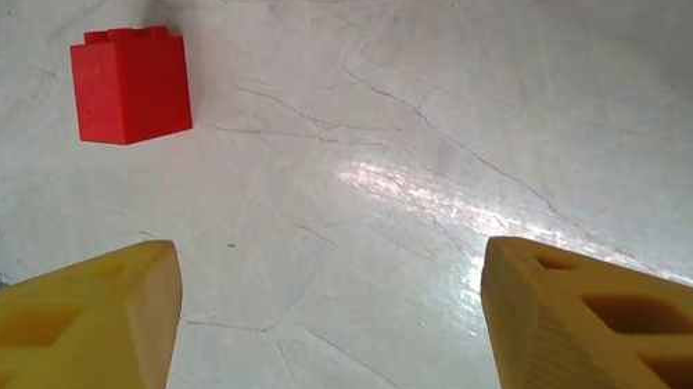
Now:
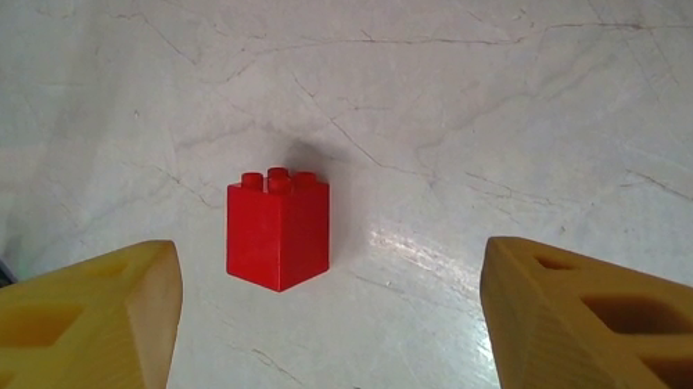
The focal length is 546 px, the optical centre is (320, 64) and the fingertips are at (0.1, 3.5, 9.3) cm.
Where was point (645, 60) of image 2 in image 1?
out of view
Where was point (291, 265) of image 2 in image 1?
[141, 120]
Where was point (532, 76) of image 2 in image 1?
out of view
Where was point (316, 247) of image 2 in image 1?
[174, 104]
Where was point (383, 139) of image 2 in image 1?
out of view
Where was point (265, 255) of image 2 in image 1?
[109, 110]
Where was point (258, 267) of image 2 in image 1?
[106, 126]
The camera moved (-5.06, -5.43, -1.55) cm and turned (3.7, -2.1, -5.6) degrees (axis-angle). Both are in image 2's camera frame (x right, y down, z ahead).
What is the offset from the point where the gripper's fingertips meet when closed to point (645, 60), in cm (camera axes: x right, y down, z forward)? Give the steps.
In image 1: out of view, so can't triangulate
Estimated depth ≈ 16.4 cm
Right of the camera = (x - centre x) × depth / focal length = (645 - 320) × 16.4 / 546 = 9.8 cm
Down from the camera = (y - centre y) × depth / focal length = (60 - 64) × 16.4 / 546 = -0.1 cm
Offset = (right, down, depth) - fingertips = (9.8, -0.1, 16.4) - (0.1, 3.5, 9.3) = (9.7, -3.6, 7.1) cm
Is that point where the fingertips would close? no
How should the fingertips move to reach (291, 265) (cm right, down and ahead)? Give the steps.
In image 1: (141, 120)
Lens distortion: small
Corrected for the turn = (141, 120) rotated by (-3.7, 2.1, 5.6) degrees = (155, 138)
Shift in x = 155 - 291 = -136 px
Pixels from centre = 155 - 320 = -165 px
Depth = (focal length × move right - pixels from centre × move ahead) / shift = (546 × (-5.06) - (-165) × (-1.55)) / (-136) = (-2762.76 - 255.75) / (-136) = -3018.51 / (-136) = 22.2 cm
Right of the camera = (x - centre x) × depth / focal length = (291 - 320) × 22.2 / 546 = -1.2 cm
Down from the camera = (y - centre y) × depth / focal length = (265 - 64) × 22.2 / 546 = 8.2 cm
Offset = (right, down, depth) - fingertips = (-1.2, 8.2, 22.2) - (0.1, 3.5, 9.3) = (-1.3, 4.7, 12.9) cm
Is that point where the fingertips would close? no
